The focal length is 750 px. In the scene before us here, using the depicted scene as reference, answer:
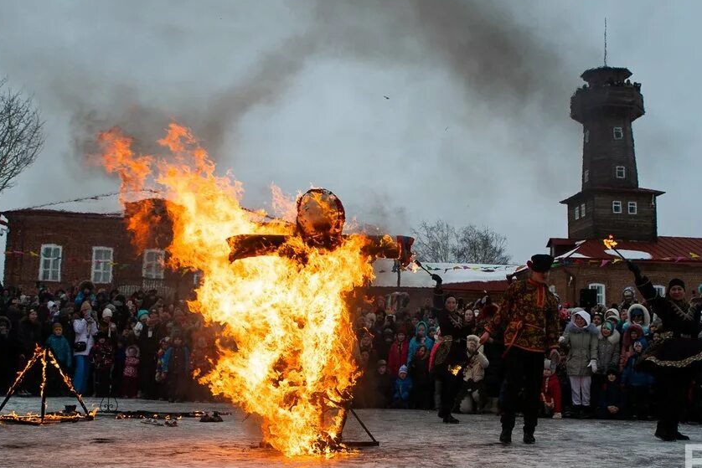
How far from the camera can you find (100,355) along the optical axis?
16.0 m

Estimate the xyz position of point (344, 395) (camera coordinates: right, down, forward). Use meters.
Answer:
(-0.06, 1.52, 7.01)

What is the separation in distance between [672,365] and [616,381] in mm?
4744

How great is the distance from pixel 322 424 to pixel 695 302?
264 inches

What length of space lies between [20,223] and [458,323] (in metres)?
31.5

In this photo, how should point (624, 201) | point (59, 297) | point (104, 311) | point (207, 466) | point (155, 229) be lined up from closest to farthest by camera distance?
point (207, 466) → point (104, 311) → point (59, 297) → point (155, 229) → point (624, 201)

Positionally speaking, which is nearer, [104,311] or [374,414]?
[374,414]

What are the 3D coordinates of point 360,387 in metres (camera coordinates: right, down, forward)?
(0.19, 2.97, 14.45)

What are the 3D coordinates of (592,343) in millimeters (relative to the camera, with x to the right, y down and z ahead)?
(4311, 1958, 13244)

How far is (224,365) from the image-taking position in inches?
280

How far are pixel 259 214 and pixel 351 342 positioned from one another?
1732 millimetres

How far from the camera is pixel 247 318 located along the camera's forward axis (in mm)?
7115

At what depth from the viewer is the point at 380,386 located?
47.6ft

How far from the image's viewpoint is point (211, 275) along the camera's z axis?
7.63m

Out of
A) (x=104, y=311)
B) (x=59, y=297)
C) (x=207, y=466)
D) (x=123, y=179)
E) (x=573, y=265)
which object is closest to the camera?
(x=207, y=466)

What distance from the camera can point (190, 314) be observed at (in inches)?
624

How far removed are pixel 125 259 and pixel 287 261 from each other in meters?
33.1

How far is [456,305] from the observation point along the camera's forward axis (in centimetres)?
1116

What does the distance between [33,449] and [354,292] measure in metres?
3.35

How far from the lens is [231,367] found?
703 centimetres

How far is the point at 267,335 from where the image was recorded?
6947 millimetres

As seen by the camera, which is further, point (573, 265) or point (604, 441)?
point (573, 265)

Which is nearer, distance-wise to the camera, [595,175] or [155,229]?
[155,229]
